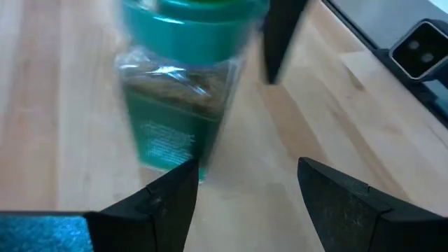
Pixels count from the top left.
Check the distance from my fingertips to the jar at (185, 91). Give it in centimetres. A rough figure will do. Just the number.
5
